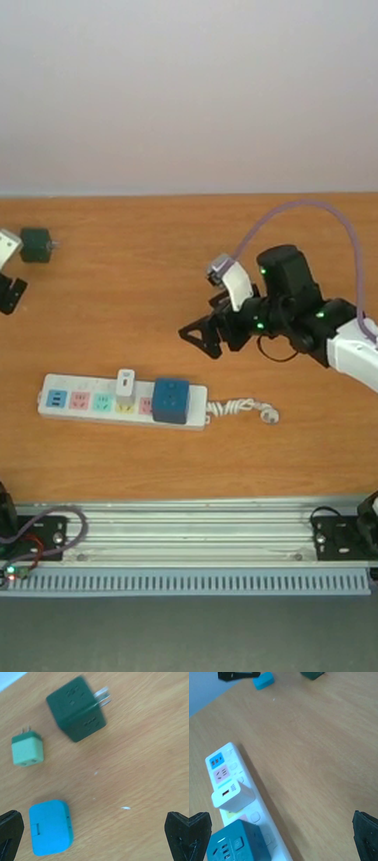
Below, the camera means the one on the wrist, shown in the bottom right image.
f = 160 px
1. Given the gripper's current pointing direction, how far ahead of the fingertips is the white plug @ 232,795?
0.122 m
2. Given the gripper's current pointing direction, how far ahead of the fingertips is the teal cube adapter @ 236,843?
0.058 m
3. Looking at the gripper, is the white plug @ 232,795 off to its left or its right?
left
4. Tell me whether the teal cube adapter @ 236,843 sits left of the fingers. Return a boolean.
true
